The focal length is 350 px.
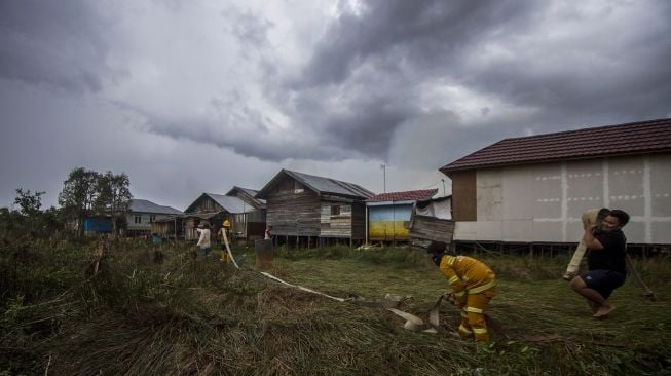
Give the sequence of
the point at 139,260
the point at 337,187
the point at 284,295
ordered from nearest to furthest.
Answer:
the point at 284,295 → the point at 139,260 → the point at 337,187

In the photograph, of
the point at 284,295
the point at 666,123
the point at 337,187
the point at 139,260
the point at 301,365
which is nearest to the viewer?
the point at 301,365

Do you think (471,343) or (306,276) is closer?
(471,343)

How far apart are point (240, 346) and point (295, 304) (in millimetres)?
1626

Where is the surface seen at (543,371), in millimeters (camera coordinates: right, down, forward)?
(1932, 1708, 3289)

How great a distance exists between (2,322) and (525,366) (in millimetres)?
5750

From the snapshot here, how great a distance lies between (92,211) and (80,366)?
117ft

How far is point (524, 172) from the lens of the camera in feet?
42.6

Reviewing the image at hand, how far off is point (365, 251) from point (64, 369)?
12.2 m

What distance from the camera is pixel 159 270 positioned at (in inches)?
278

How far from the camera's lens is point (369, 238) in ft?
63.2

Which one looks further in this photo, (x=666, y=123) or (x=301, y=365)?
(x=666, y=123)

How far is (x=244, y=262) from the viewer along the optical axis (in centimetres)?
1113

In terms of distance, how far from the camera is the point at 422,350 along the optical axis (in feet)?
12.2

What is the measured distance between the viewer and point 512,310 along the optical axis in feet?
17.8

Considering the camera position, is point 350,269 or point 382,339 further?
point 350,269

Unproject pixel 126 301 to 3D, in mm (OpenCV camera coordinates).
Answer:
(-2745, 1494, 4648)

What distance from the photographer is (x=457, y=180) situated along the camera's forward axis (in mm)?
14438

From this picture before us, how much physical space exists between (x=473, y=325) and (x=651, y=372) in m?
1.59

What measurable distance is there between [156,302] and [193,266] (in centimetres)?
280

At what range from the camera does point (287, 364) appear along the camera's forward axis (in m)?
3.57

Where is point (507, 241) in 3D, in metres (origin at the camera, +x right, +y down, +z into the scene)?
(6.36, 2.00, 13.10)

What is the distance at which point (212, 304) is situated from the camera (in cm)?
545
